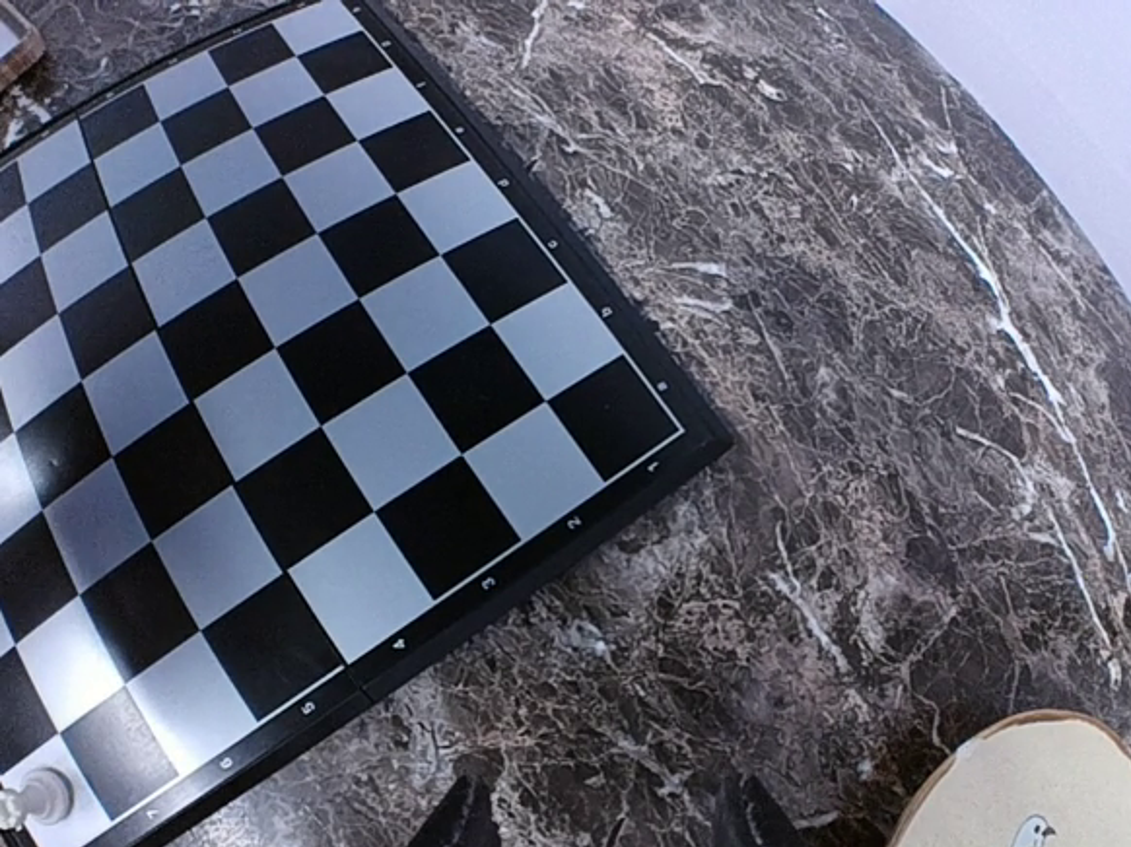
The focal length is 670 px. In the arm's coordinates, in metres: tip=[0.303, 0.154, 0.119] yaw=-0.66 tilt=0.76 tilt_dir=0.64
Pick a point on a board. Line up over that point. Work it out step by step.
Board: at (331, 389)
Spot straight below the gripper: (520, 730)
Gap right in the picture ≈ -0.065 m
Gap up in the picture ≈ 0.102 m
Picture right, in the arm's axes = (cos(yaw), sin(yaw)) = (cos(-0.66), sin(-0.66)) = (0.790, -0.613)
Picture up, in the arm's axes = (-sin(yaw), cos(yaw)) = (0.613, 0.790)
Move = gap right * picture right + gap up * picture up = -0.065 * (0.790, -0.613) + 0.102 * (0.613, 0.790) = (0.011, 0.120) m
Target = tip + move = (0.303, 0.154) + (0.011, 0.120) = (0.314, 0.274) m
Length of the move = sqrt(0.011^2 + 0.120^2) = 0.121 m
Lined up already (within 0.02 m)? 0.121 >= 0.02, so no
